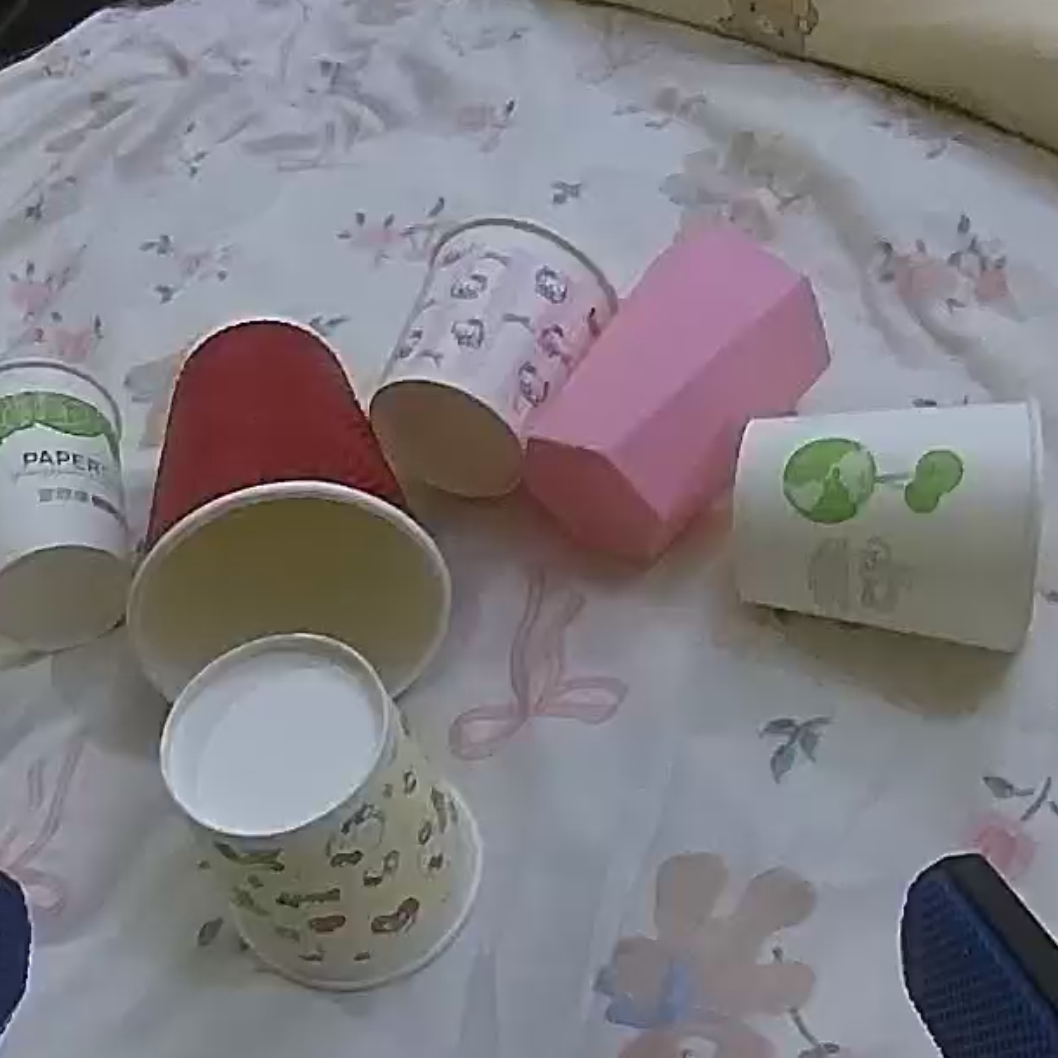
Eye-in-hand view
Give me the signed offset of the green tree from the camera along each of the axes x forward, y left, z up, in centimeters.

(24.5, -11.6, 2.0)

